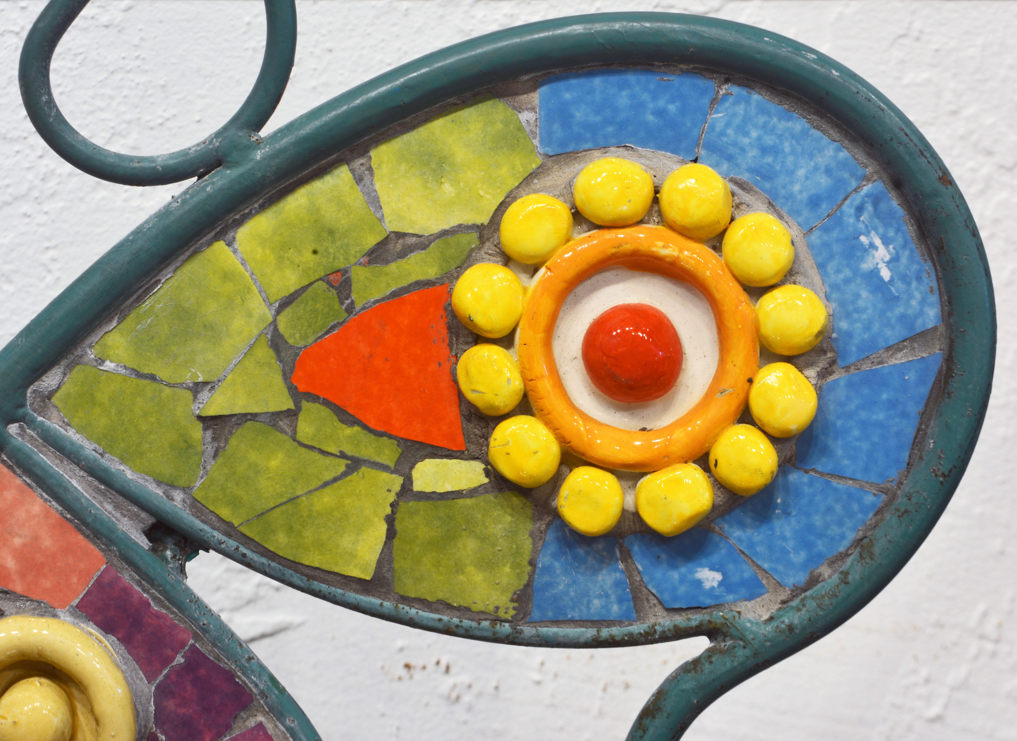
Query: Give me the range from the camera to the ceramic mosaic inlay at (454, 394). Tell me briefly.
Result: About 37.3 cm.
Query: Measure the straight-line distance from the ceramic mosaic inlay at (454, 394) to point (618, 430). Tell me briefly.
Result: Looks like 5.7 cm.
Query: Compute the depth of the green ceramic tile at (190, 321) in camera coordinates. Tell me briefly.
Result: Depth: 37.5 cm.
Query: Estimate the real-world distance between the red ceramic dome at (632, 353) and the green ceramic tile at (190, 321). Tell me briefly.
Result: Approximately 15.0 cm.
